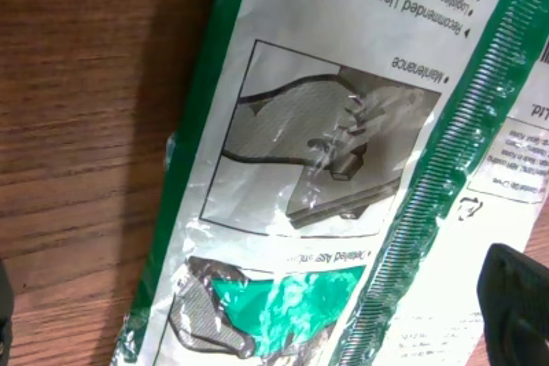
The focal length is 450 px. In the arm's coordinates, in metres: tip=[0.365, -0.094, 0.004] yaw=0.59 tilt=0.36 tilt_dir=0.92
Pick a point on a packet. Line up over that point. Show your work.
Packet: pixel (439, 3)
Going straight down, the gripper lands at: (222, 270)
Offset right in the picture ≈ 0.049 m
Offset up in the picture ≈ 0.056 m
Picture right, in the arm's axes = (cos(yaw), sin(yaw)) = (cos(0.59), sin(0.59)) = (0.831, 0.556)
Picture up, in the arm's axes = (-sin(yaw), cos(yaw)) = (-0.556, 0.831)
Move = offset right × picture right + offset up × picture up = 0.049 × (0.831, 0.556) + 0.056 × (-0.556, 0.831) = (0.010, 0.074) m
Goal = tip + move = (0.365, -0.094) + (0.010, 0.074) = (0.375, -0.020) m
Length of the move = √(0.010² + 0.074²) = 0.075 m
Lined up before the move (within 0.02 m)? 0.075 ≥ 0.02, so no
